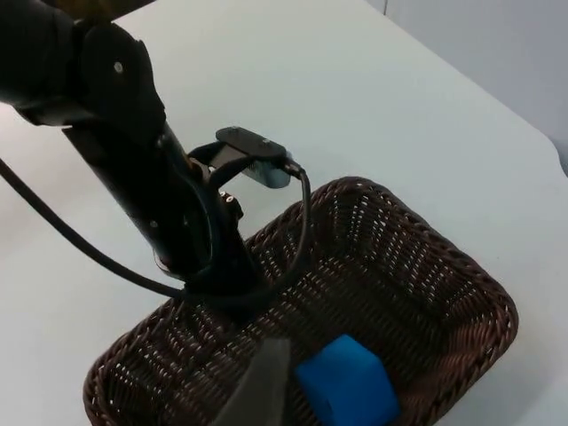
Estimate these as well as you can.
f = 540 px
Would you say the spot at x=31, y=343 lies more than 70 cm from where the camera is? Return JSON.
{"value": false}
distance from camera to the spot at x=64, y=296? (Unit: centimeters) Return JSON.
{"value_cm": 50.7}
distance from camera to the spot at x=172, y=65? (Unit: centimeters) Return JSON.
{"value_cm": 66.5}
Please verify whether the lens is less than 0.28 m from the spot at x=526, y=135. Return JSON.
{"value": false}
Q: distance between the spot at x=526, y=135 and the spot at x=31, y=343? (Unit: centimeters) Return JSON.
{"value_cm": 54.2}
